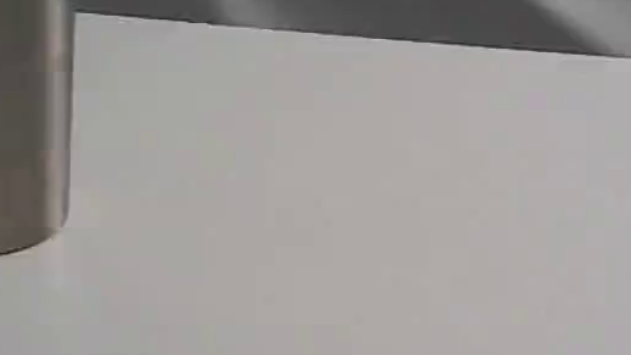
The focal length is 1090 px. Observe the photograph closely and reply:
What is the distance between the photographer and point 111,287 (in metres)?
0.436

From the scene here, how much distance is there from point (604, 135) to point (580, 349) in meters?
0.204

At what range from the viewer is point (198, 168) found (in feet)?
1.723

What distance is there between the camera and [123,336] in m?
0.409

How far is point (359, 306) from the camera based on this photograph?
440mm

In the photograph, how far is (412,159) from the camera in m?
0.555

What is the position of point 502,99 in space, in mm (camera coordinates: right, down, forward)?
(109, -46, 632)

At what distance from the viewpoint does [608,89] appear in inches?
26.02

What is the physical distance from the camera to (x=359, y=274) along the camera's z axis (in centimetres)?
46.1

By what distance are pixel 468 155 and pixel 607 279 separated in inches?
4.63

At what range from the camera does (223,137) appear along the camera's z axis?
21.84 inches

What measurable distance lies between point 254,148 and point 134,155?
0.059m

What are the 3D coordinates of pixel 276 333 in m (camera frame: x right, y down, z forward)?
(-0.015, 0.061, 0.419)

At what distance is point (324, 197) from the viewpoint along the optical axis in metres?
0.515

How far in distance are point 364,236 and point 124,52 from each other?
218mm

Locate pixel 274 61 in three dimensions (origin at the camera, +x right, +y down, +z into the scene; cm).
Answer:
(-2.4, -6.8, 64.6)
